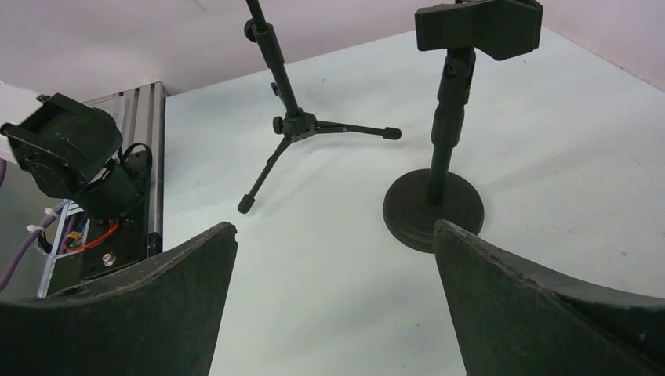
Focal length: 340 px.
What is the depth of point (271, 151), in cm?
48.3
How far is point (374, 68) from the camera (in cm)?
59.2
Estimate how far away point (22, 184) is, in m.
0.48
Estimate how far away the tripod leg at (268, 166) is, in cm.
40.6
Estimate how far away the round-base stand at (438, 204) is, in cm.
39.0
